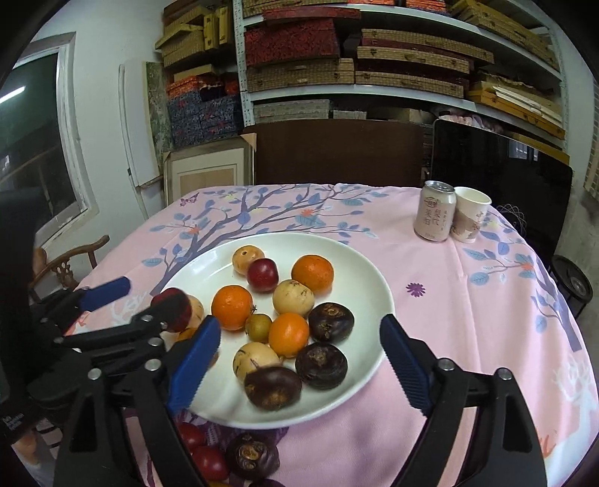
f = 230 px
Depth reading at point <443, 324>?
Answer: 21.4 centimetres
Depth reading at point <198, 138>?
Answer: 121.1 centimetres
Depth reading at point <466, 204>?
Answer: 29.6 centimetres
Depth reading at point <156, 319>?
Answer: 11.1 centimetres
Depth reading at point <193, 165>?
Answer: 115.9 centimetres
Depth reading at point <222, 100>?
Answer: 105.4 centimetres
